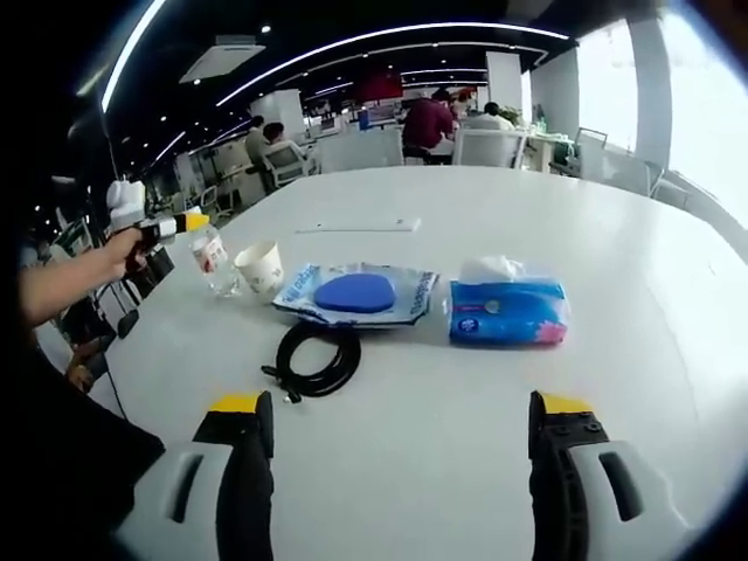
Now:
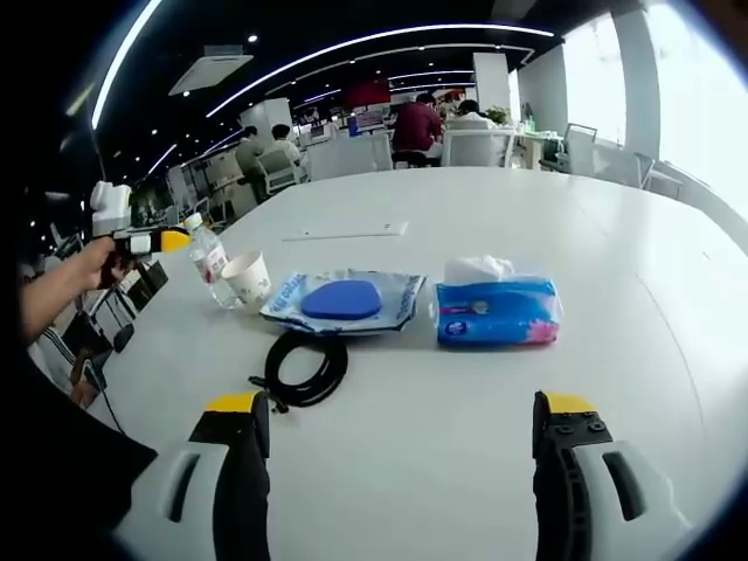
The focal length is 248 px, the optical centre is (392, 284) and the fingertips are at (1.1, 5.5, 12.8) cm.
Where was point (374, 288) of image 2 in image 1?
[388, 282]
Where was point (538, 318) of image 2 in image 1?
[547, 319]
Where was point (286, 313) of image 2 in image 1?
[299, 304]
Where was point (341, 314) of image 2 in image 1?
[355, 307]
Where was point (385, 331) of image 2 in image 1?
[399, 325]
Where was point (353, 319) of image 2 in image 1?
[367, 312]
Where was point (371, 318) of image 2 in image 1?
[385, 312]
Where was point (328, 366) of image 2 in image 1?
[341, 358]
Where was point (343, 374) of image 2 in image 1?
[355, 366]
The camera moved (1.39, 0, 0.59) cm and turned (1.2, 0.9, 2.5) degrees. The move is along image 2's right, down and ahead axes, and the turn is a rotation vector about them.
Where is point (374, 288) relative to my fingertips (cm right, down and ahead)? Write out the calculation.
In image 1: (388, 282)
Lens distortion: small
Corrected for the turn = (388, 282) rotated by (-1.2, -0.9, -2.5) degrees = (384, 287)
Disparity in x = 384 - 374 = 10 px
Pixels from centre = 384 - 392 = -8 px
Depth = (focal length * move right - pixels from centre * move ahead) / disparity = (248 * 1.39 - (-8) * 0.59) / 10 = (344.72 - (-4.72)) / 10 = 349.44 / 10 = 34.9 cm
Right of the camera = (x - centre x) * depth / focal length = (374 - 392) * 34.9 / 248 = -2.5 cm
Down from the camera = (y - centre y) * depth / focal length = (288 - 284) * 34.9 / 248 = 0.6 cm
Offset = (right, down, depth) - fingertips = (-2.5, 0.6, 34.9) - (1.1, 5.5, 12.8) = (-3.6, -4.9, 22.1) cm
Between the fingers? no
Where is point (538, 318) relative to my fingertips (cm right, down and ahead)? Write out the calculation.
In image 1: (547, 319)
Lens distortion: too large to triangulate
Depth ≈ 23.2 cm
Right of the camera ≈ 15.7 cm
Down from the camera ≈ 3.6 cm
Offset = (right, down, depth) - fingertips = (15.7, 3.6, 23.2) - (1.1, 5.5, 12.8) = (14.6, -1.9, 10.4) cm
Between the fingers? no
